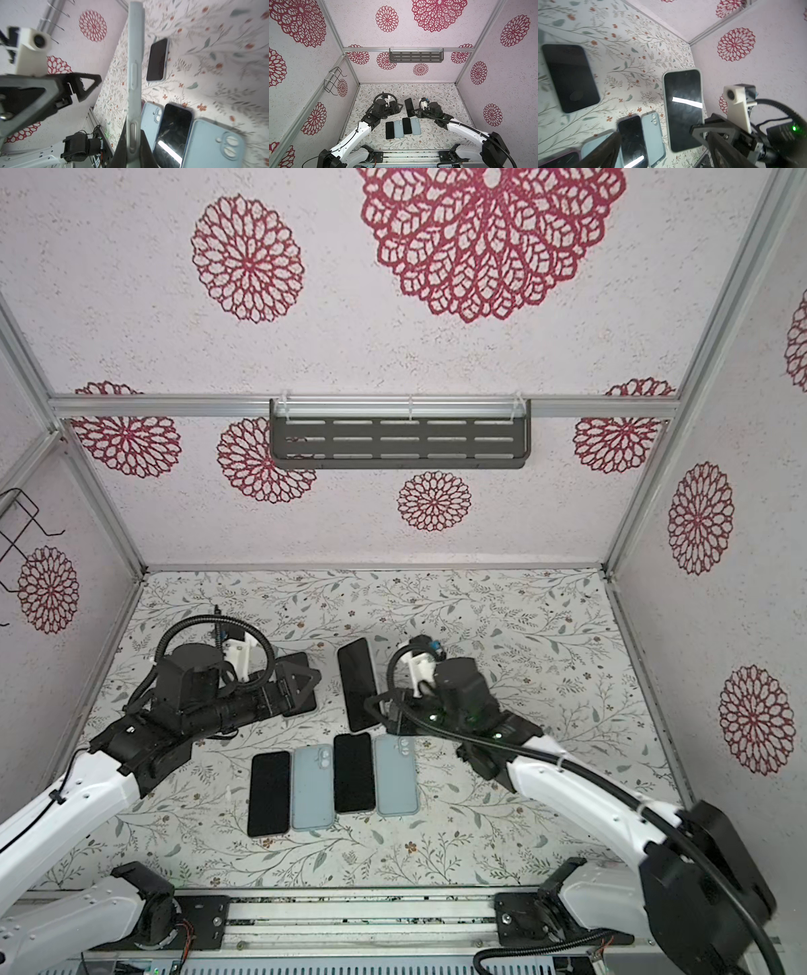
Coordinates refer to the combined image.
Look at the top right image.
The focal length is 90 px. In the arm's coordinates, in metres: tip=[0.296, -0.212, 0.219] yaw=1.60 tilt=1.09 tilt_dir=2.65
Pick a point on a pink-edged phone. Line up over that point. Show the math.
Pink-edged phone: at (557, 159)
Spot straight below the gripper: (603, 132)
Error right in the image ≈ -0.068 m
Error up in the image ≈ -0.041 m
Image right, in the arm's axes = (cos(yaw), sin(yaw)) = (cos(1.60), sin(1.60)) = (-0.029, 1.000)
Image up, in the arm's axes = (-sin(yaw), cos(yaw)) = (-1.000, -0.029)
Move = error right × image right + error up × image up = -0.068 × (-0.029, 1.000) + (-0.041) × (-1.000, -0.029) = (0.043, -0.067) m
Goal = tip + move = (0.296, -0.212) + (0.043, -0.067) = (0.339, -0.279) m
Distance to move = √(0.043² + (-0.067)²) = 0.080 m
Already lined up (within 0.02 m)? 0.080 ≥ 0.02, so no
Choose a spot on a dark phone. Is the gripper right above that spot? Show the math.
Dark phone: at (570, 78)
Spot straight below the gripper: (603, 132)
Error right in the image ≈ -0.093 m
Error up in the image ≈ 0.105 m
Image right, in the arm's axes = (cos(yaw), sin(yaw)) = (cos(1.60), sin(1.60)) = (-0.029, 1.000)
Image up, in the arm's axes = (-sin(yaw), cos(yaw)) = (-1.000, -0.029)
Move = error right × image right + error up × image up = -0.093 × (-0.029, 1.000) + 0.105 × (-1.000, -0.029) = (-0.102, -0.096) m
Goal = tip + move = (0.296, -0.212) + (-0.102, -0.096) = (0.194, -0.308) m
Distance to move = √((-0.102)² + (-0.096)²) = 0.140 m
Lined up (within 0.02 m)? 0.140 ≥ 0.02, so no
